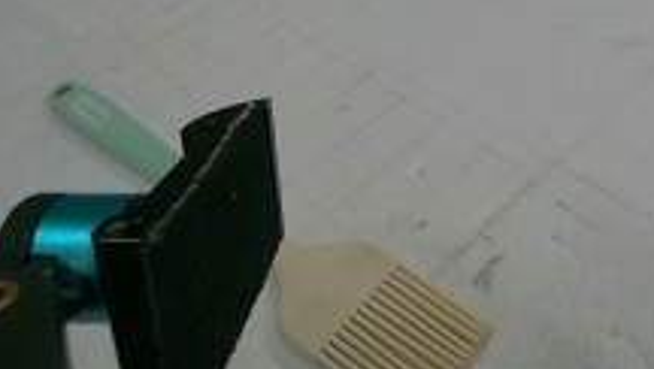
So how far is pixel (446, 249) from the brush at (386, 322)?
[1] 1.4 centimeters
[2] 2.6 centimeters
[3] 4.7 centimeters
[2] 2.6 centimeters
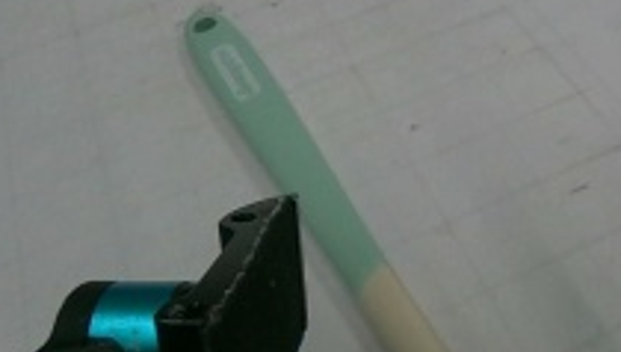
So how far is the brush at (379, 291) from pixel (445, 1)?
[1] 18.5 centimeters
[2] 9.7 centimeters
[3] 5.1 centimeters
[2] 9.7 centimeters
